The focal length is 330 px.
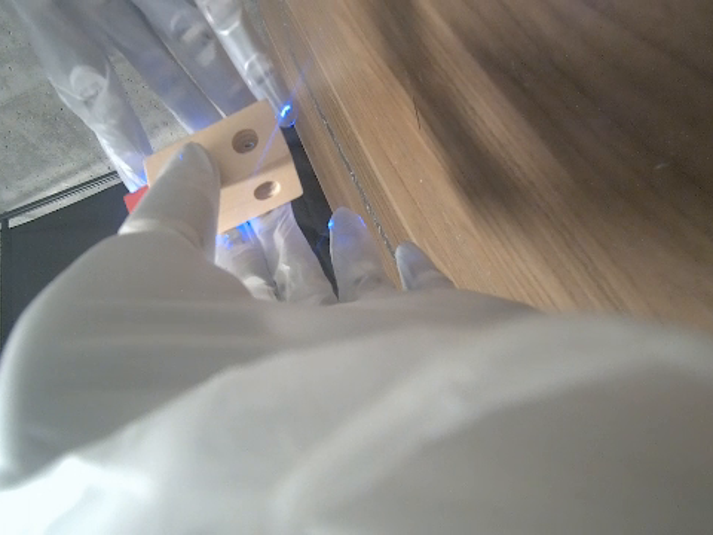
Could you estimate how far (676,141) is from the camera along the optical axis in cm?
11.4

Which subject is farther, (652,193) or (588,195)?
(588,195)

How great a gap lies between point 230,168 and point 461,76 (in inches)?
5.26

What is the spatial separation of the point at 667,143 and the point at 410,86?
160 mm

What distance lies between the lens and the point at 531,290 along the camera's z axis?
200 mm

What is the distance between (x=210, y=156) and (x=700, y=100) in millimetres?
148

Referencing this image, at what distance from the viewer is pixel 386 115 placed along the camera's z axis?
0.968 ft

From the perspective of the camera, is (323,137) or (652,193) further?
(323,137)

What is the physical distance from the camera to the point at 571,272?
0.169 m

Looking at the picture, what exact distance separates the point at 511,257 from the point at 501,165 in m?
0.050

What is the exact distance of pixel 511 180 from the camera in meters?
0.184

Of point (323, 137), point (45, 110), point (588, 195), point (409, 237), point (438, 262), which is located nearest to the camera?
point (588, 195)

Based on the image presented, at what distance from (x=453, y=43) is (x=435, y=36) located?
0.054 feet

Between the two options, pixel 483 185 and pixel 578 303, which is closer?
pixel 578 303

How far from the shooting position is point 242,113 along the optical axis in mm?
136

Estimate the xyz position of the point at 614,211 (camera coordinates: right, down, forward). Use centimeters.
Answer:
(9.4, -1.9, 14.0)

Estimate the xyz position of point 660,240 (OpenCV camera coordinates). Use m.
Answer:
(0.100, -0.008, 0.128)

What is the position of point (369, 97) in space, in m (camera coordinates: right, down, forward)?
(0.009, -0.146, 0.318)

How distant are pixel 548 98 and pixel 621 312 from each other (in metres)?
0.085

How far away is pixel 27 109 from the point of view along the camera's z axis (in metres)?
0.620

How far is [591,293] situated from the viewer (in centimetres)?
16.3

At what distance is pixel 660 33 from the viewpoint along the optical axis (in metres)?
0.108

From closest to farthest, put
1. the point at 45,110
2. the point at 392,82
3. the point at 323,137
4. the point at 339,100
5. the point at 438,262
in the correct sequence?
the point at 392,82 → the point at 438,262 → the point at 339,100 → the point at 323,137 → the point at 45,110
